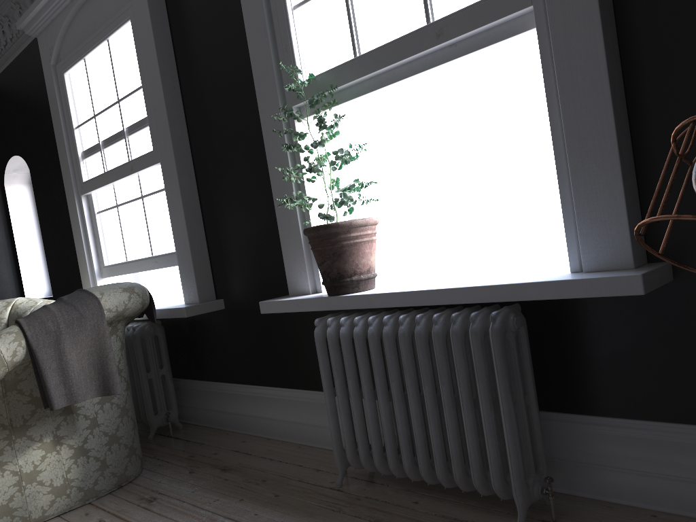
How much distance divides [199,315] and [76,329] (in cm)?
130

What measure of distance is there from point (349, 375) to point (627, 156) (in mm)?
1456

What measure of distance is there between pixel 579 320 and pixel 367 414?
995mm

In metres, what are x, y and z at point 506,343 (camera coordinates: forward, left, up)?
(2.26, -0.59, -0.26)

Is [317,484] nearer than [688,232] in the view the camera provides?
No

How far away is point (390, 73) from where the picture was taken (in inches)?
108

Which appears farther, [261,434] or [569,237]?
[261,434]

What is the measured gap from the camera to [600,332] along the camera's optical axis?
2.31 metres

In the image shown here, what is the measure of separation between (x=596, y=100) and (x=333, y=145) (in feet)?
5.56

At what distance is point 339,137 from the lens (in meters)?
3.51

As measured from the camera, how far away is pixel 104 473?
10.8 ft

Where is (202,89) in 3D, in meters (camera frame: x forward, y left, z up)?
(3.86, 0.93, 1.18)

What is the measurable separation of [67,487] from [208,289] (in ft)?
4.79

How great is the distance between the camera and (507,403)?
2.20 metres

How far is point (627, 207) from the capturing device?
205 centimetres

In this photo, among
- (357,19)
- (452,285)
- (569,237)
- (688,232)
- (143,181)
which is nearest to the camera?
(688,232)

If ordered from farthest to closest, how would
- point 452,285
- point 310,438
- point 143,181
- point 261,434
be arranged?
1. point 143,181
2. point 261,434
3. point 310,438
4. point 452,285

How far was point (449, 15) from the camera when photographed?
244 centimetres

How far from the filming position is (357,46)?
2823mm

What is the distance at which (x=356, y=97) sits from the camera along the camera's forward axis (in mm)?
2906

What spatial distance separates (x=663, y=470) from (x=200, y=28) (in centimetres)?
345

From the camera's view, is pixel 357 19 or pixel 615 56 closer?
pixel 615 56

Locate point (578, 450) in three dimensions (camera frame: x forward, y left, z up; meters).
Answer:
(2.42, -0.93, -0.71)
